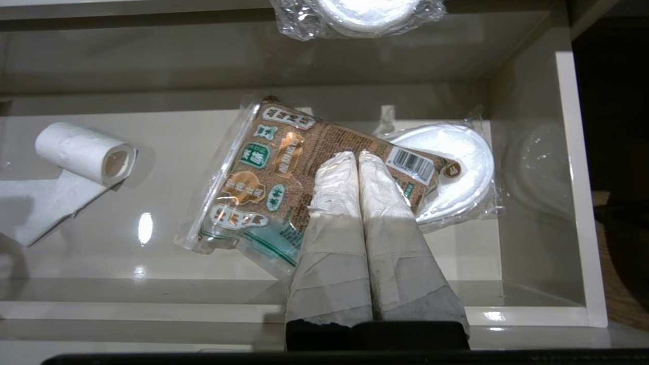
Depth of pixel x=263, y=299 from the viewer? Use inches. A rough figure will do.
Approximately 12 inches.
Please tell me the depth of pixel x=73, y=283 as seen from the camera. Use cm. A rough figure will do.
The depth is 43 centimetres.
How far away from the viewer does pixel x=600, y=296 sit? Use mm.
Close to 245 millimetres.
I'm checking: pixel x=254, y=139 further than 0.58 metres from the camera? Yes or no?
No.
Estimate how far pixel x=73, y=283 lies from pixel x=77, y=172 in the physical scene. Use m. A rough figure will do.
0.15 metres or so.
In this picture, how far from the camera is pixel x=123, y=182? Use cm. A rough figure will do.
Maybe 45 centimetres.
